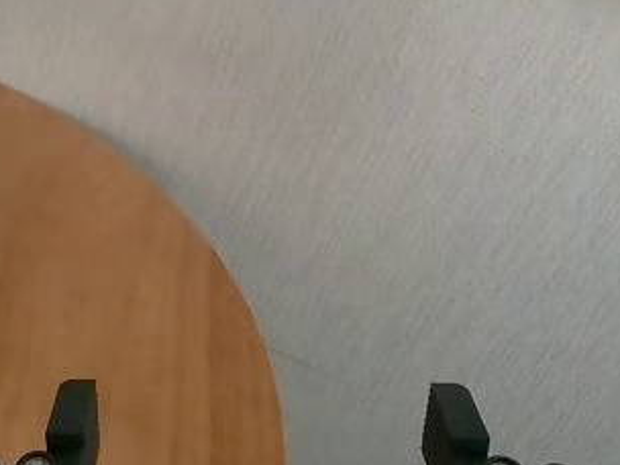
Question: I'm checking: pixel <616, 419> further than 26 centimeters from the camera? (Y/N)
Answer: Y

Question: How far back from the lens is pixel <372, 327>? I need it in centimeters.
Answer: Roughly 61.1 centimeters

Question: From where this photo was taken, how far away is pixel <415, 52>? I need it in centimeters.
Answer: Roughly 51.9 centimeters

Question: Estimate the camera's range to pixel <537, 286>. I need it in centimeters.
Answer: Roughly 57.9 centimeters

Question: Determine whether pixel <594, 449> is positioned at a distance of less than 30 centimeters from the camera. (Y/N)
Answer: N

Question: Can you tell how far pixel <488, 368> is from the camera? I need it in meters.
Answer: Roughly 0.612 meters

